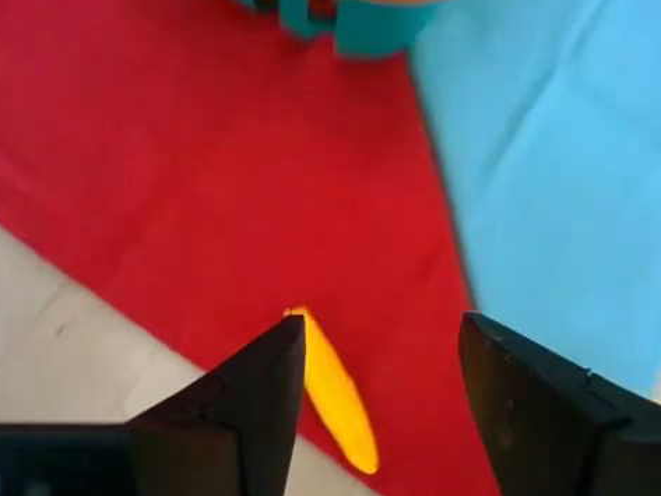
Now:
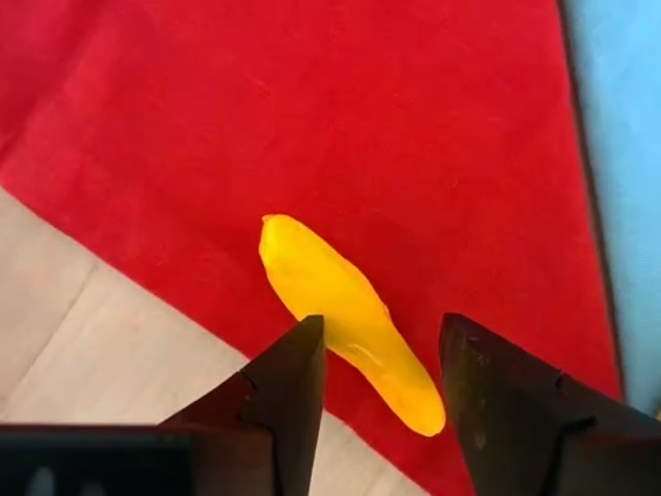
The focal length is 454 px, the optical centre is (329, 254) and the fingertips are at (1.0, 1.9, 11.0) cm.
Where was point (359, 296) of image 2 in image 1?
[338, 375]
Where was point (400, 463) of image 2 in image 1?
[363, 480]
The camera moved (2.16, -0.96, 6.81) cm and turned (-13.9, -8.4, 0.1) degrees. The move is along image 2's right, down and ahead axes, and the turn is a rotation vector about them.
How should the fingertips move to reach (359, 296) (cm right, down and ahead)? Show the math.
Same point in image 1: (338, 375)
Lens distortion: small
Corrected for the turn = (338, 375) rotated by (13.9, 8.4, -0.1) degrees = (404, 263)
Disparity in x = 404 - 359 = 45 px
Pixels from centre = 404 - 329 = 75 px
Depth = (focal length * move right - pixels from centre * move ahead) / disparity = (454 * 2.16 - 75 * 6.81) / 45 = (980.64 - 510.75) / 45 = 469.89 / 45 = 10.4 cm
Right of the camera = (x - centre x) * depth / focal length = (359 - 329) * 10.4 / 454 = 0.7 cm
Down from the camera = (y - centre y) * depth / focal length = (296 - 254) * 10.4 / 454 = 1.0 cm
Offset = (right, down, depth) - fingertips = (0.7, 1.0, 10.4) - (1.0, 1.9, 11.0) = (-0.3, -0.9, -0.6) cm
Between the fingers? maybe
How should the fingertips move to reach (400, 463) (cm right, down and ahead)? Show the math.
Same point in image 1: (363, 480)
Lens distortion: small
Corrected for the turn = (363, 480) rotated by (13.9, 8.4, -0.1) degrees = (426, 358)
Disparity in y = 358 - 463 = -105 px
Pixels from centre = 358 - 254 = 104 px
Depth = (focal length * move down - pixels from centre * move ahead) / disparity = (454 * (-0.96) - 104 * 6.81) / (-105) = (-435.84 - 708.24) / (-105) = -1144.08 / (-105) = 10.9 cm
Right of the camera = (x - centre x) * depth / focal length = (400 - 329) * 10.9 / 454 = 1.7 cm
Down from the camera = (y - centre y) * depth / focal length = (463 - 254) * 10.9 / 454 = 5.0 cm
Offset = (right, down, depth) - fingertips = (1.7, 5.0, 10.9) - (1.0, 1.9, 11.0) = (0.7, 3.1, -0.1) cm
Between the fingers? no
